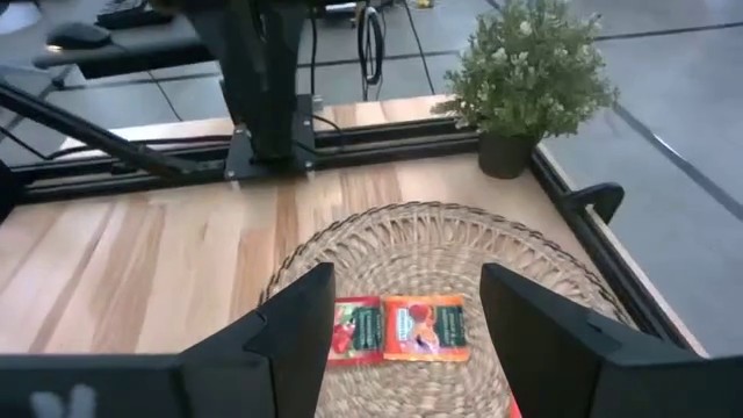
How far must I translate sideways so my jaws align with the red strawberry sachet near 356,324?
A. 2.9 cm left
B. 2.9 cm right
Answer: A.
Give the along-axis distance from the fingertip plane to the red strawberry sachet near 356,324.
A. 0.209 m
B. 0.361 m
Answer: A.
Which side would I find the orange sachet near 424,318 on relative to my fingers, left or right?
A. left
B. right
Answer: B.
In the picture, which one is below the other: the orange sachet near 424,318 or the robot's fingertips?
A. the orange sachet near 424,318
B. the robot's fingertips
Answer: A.
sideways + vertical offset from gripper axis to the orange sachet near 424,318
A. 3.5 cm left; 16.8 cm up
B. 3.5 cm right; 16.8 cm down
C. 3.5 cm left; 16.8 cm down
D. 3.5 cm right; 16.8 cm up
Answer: B.
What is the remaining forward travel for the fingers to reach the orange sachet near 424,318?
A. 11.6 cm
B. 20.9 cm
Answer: B.
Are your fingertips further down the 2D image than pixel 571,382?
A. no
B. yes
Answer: A.
